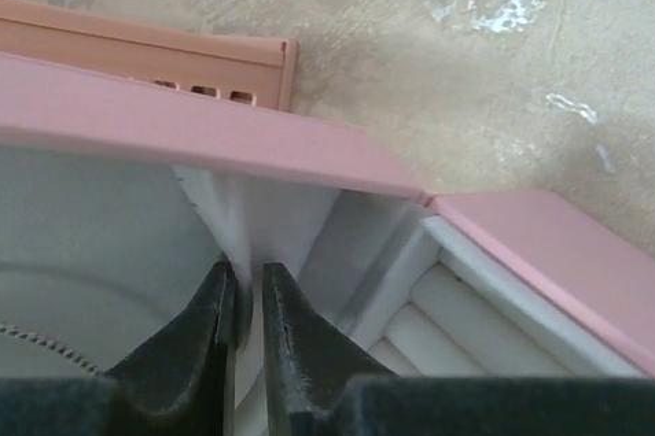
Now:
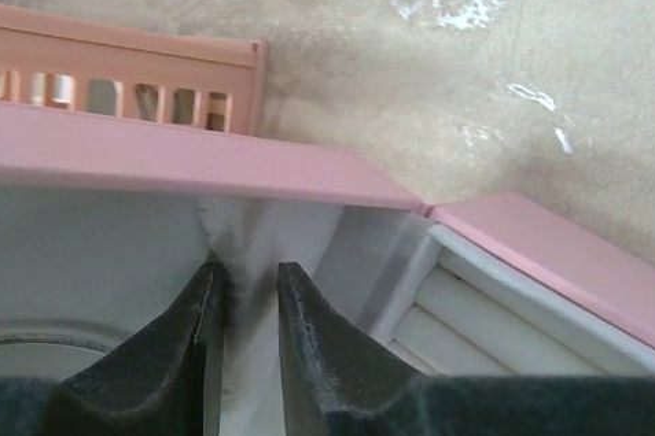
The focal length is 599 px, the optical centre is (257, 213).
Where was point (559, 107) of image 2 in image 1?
[602, 121]
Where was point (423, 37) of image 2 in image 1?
[456, 41]
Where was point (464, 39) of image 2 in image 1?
[500, 43]
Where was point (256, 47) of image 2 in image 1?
[284, 46]
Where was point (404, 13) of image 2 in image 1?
[437, 15]
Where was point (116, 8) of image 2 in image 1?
[155, 10]
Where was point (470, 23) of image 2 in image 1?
[506, 27]
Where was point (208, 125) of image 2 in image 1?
hidden
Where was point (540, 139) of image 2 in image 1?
[580, 155]
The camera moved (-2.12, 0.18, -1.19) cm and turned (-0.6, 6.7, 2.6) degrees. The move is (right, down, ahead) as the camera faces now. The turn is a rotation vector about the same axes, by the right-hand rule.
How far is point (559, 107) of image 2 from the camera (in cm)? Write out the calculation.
In image 1: (602, 121)
Lens distortion: small
Corrected for the turn = (602, 121) rotated by (0.6, -6.7, -2.6) degrees = (510, 107)
Disparity in x = 510 - 559 = -49 px
Pixels from centre = 510 - 257 = 253 px
Depth = (focal length * move right - pixels from centre * move ahead) / disparity = (599 * (-2.12) - 253 * (-1.19)) / (-49) = (-1269.88 - (-301.07)) / (-49) = -968.81 / (-49) = 19.8 cm
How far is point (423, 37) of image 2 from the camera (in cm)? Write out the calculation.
In image 1: (456, 41)
Lens distortion: small
Corrected for the turn = (456, 41) rotated by (0.6, -6.7, -2.6) degrees = (373, 32)
Disparity in x = 373 - 423 = -50 px
Pixels from centre = 373 - 257 = 116 px
Depth = (focal length * move right - pixels from centre * move ahead) / disparity = (599 * (-2.12) - 116 * (-1.19)) / (-50) = (-1269.88 - (-138.04)) / (-50) = -1131.84 / (-50) = 22.6 cm
